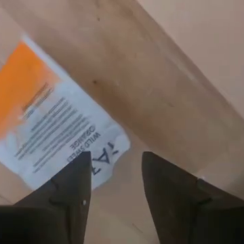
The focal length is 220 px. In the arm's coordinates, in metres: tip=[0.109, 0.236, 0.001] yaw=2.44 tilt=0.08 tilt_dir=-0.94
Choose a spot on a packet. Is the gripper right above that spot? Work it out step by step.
Packet: pixel (40, 114)
Spot straight below the gripper: (119, 152)
Gap right in the image: about -0.042 m
Gap up in the image: about 0.020 m
Image right, in the arm's axes = (cos(yaw), sin(yaw)) = (cos(2.44), sin(2.44)) = (-0.764, 0.645)
Image up, in the arm's axes = (-sin(yaw), cos(yaw)) = (-0.645, -0.764)
Move = gap right * image right + gap up * image up = -0.042 * (-0.764, 0.645) + 0.020 * (-0.645, -0.764) = (0.019, -0.042) m
Goal = tip + move = (0.109, 0.236) + (0.019, -0.042) = (0.128, 0.194) m
Distance to move = sqrt(0.019^2 + (-0.042)^2) = 0.046 m
Lined up (within 0.02 m)? 0.046 >= 0.02, so no
